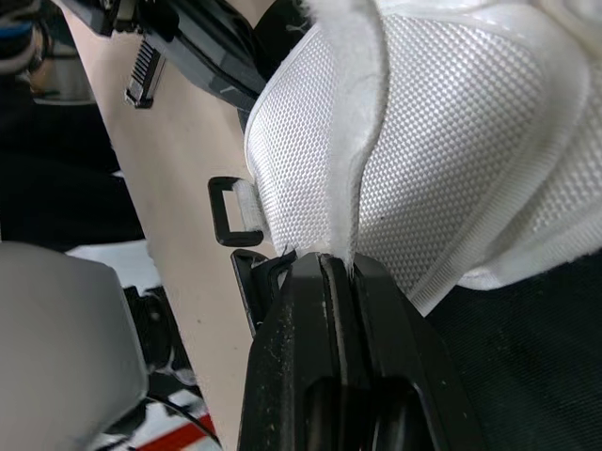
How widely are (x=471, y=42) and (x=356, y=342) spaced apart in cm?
7.6

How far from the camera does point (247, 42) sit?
0.143 metres

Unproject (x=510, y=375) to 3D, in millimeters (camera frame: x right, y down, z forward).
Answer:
(69, 49, 117)

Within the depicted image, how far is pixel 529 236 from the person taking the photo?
8.5cm

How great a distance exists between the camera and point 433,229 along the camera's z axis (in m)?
0.091

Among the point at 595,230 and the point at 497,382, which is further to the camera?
the point at 497,382

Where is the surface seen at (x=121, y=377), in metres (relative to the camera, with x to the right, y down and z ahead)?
(-0.137, 0.116, 0.277)

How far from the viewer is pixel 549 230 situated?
82 millimetres

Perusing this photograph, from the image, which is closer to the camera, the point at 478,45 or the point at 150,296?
the point at 478,45

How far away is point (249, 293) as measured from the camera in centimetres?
11.9

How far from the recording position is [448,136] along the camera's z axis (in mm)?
89

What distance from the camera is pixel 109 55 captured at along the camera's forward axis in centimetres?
31.5

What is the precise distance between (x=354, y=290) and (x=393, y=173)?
0.038 meters

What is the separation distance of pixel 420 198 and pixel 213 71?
10.1 centimetres

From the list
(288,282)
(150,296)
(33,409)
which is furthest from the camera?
(150,296)

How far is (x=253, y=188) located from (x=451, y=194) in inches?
3.35

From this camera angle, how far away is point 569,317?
0.104 meters
